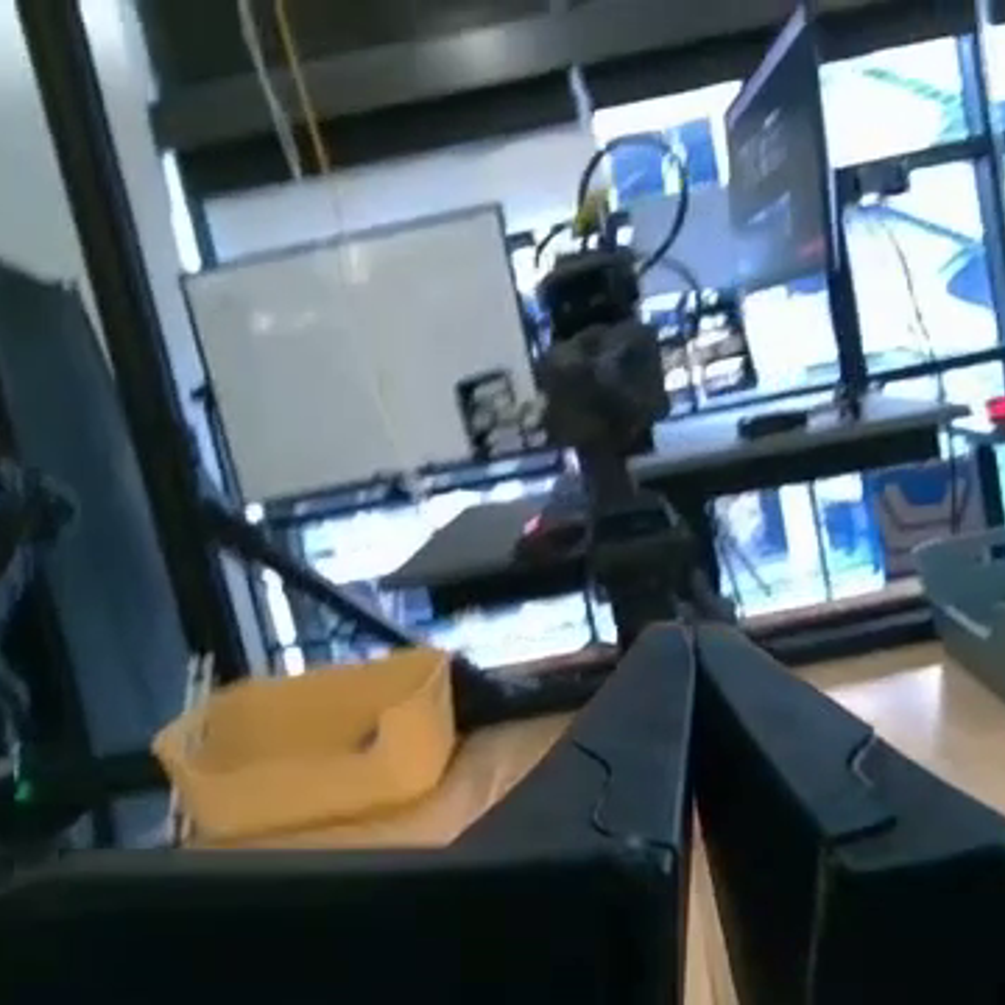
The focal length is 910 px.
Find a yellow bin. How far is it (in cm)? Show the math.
Location: (300, 771)
Edges: (168, 776), (452, 719)
Size in the image = √((452 − 168)² + (776 − 719)²) = 290 px
Actual size ≈ 19.9 cm
Depth = focal length × actual size ÷ size in the image = 910 × 19.9 ÷ 290 = 62.4 cm
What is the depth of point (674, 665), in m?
0.092
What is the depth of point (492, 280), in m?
3.257
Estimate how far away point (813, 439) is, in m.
1.144
